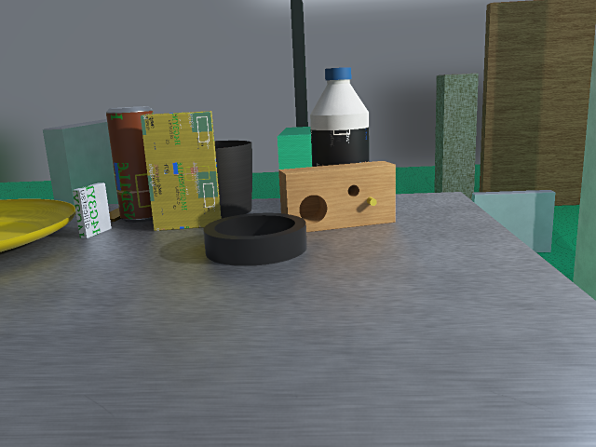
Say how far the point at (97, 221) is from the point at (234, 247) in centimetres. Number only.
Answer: 21
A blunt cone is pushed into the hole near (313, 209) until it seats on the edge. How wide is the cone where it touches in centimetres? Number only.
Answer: 3
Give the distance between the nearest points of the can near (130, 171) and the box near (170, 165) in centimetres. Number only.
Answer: 3
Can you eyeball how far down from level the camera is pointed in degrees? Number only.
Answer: 15
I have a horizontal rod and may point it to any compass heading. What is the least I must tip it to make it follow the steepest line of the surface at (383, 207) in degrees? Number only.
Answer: 90
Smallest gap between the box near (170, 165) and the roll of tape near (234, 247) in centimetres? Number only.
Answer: 6
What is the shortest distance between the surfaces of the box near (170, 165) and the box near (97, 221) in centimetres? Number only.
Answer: 5
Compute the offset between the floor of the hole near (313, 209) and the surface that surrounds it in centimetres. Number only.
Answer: 3
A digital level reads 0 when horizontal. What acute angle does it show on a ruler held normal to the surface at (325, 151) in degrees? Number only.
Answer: 0
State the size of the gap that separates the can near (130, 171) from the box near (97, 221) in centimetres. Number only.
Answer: 3
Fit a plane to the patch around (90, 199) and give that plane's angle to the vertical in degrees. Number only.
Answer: 0
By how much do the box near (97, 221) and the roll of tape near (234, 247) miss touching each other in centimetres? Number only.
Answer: 15
